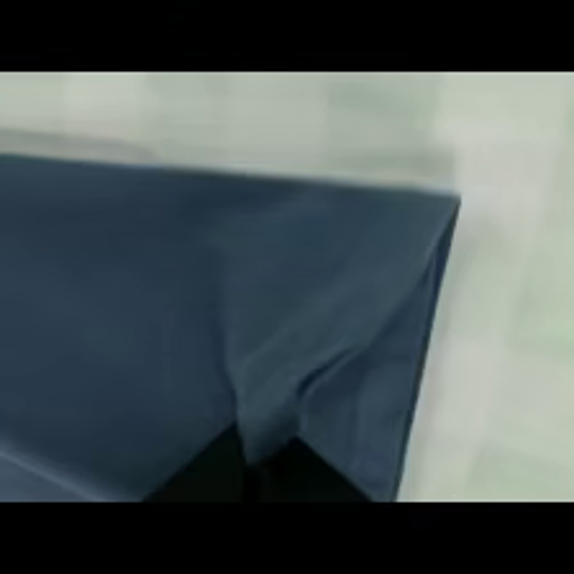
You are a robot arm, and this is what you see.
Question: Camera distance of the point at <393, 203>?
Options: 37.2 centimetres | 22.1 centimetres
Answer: 22.1 centimetres

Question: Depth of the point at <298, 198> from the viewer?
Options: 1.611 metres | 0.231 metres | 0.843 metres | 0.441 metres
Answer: 0.231 metres

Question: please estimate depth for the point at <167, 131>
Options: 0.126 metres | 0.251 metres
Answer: 0.251 metres

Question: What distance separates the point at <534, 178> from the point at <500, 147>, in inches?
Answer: 0.6 inches.

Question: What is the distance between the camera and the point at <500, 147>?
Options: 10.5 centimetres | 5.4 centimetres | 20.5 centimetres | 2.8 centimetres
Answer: 20.5 centimetres

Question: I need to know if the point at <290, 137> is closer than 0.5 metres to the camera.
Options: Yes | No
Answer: Yes

